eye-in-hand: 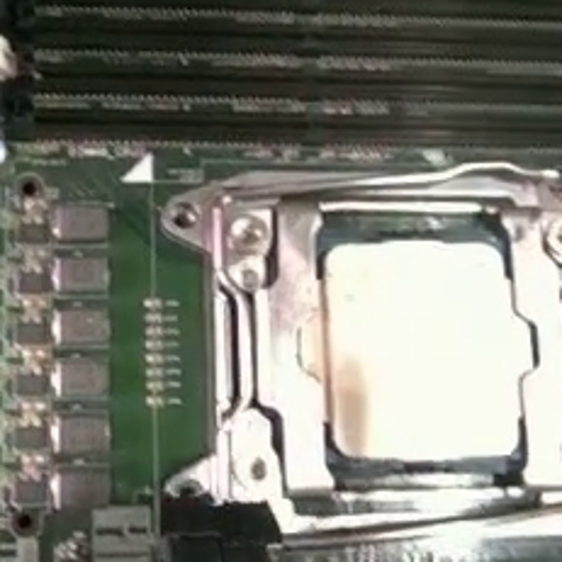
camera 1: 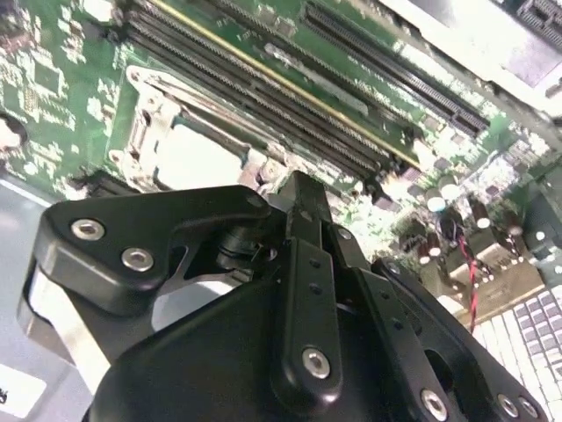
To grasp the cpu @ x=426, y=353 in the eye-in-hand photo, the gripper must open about 4 cm.
